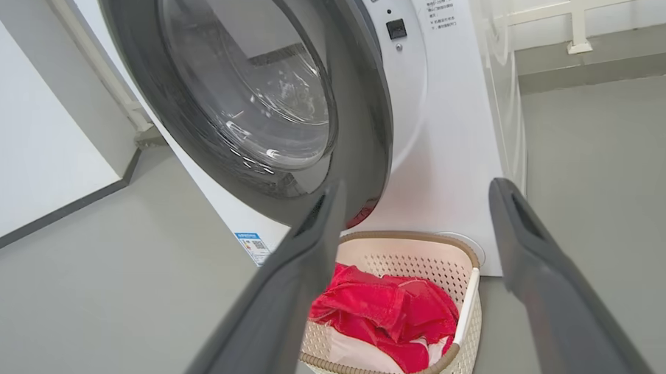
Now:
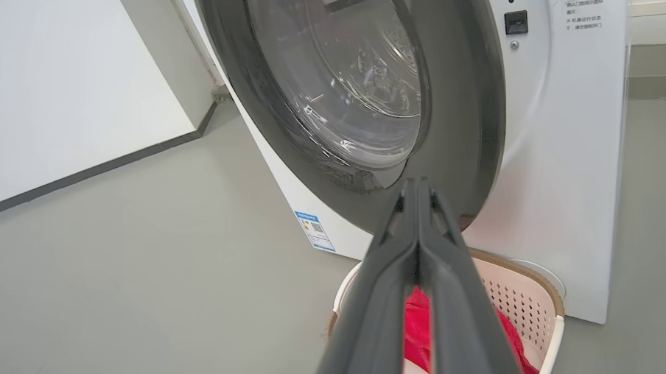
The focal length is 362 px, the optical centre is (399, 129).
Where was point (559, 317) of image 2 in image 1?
[475, 269]
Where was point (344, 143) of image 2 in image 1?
[268, 152]
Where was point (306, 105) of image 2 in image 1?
[228, 121]
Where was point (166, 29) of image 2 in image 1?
[80, 80]
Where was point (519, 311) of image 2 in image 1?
[449, 279]
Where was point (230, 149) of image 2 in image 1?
[159, 192]
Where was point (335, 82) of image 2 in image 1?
[254, 98]
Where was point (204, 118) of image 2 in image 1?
[129, 166]
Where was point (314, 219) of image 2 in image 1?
[255, 236]
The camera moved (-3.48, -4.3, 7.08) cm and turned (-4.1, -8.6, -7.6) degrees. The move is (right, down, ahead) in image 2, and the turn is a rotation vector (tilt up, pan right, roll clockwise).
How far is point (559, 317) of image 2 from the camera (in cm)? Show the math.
Same point in image 1: (475, 269)
Lens distortion: small
Without the rotation = (475, 269) rotated by (4.1, 8.6, 7.6) degrees = (513, 257)
Parallax in y = 257 - 317 = -60 px
Pixels from centre = 257 - 129 = 128 px
Depth = (focal length * move down - pixels from centre * move ahead) / parallax = (362 * (-4.3) - 128 * 7.08) / (-60) = (-1556.6 - 906.24) / (-60) = -2462.84 / (-60) = 41.0 cm
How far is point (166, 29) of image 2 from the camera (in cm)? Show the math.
Same point in image 1: (80, 80)
Lens distortion: small
Without the rotation = (80, 80) rotated by (4.1, 8.6, 7.6) degrees = (171, 25)
Parallax in x = 171 - 166 = 5 px, too small to triangulate
Depth by eye ≈ 175.8 cm
